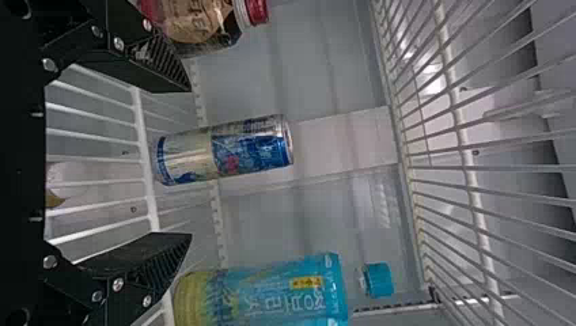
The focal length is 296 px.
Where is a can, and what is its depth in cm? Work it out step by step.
Pixel: (224, 150)
Opposite edges: (218, 124), (226, 176)
Apparent size = √((226 − 218)² + (176 − 124)²) = 53 px
Real size ≈ 5.1 cm
Distance from the camera = focal length × real size / apparent size = 296 × 5.1 / 53 = 28.5 cm
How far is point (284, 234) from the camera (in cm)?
45.3
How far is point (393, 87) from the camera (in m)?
0.406
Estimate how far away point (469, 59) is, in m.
0.411
